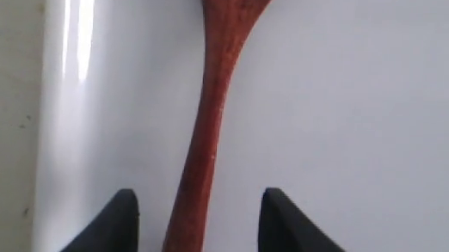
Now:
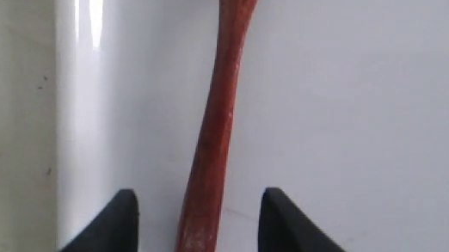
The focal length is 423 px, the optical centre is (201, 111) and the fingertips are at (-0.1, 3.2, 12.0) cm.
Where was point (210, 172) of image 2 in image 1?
[190, 215]
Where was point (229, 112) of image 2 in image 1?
[212, 154]
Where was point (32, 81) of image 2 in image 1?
[14, 117]
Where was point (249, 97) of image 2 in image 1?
[232, 141]
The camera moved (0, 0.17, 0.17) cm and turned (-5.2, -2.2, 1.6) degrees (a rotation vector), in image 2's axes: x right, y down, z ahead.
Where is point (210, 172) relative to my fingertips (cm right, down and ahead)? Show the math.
Same point in image 1: (190, 215)
Lens distortion: small
Without the rotation = (190, 215) rotated by (5.2, 2.2, -1.6) degrees = (209, 175)
Parallax in y = 175 − 172 = 3 px, too small to triangulate
Depth by eye ≈ 15.6 cm
Right of the camera = (x − centre x) × depth / focal length = (210 − 201) × 15.6 / 423 = 0.3 cm
Down from the camera = (y − centre y) × depth / focal length = (172 − 111) × 15.6 / 423 = 2.2 cm
Offset = (right, down, depth) − fingertips = (0.3, 2.2, 15.6) − (-0.1, 3.2, 12.0) = (0.4, -1.0, 3.6) cm
If I closed now, would that point be between the fingertips? no
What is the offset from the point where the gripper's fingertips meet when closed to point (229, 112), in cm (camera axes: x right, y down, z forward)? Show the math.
Same point in image 1: (212, 154)
Lens distortion: small
Without the rotation = (212, 154) rotated by (5.2, 2.2, -1.6) degrees = (229, 115)
Parallax in y = 115 − 112 = 3 px, too small to triangulate
Depth by eye ≈ 15.0 cm
Right of the camera = (x − centre x) × depth / focal length = (229 − 201) × 15.0 / 423 = 1.0 cm
Down from the camera = (y − centre y) × depth / focal length = (112 − 111) × 15.0 / 423 = 0.0 cm
Offset = (right, down, depth) − fingertips = (1.0, 0.0, 15.0) − (-0.1, 3.2, 12.0) = (1.1, -3.2, 3.0) cm
If I closed now, would that point be between the fingertips? no
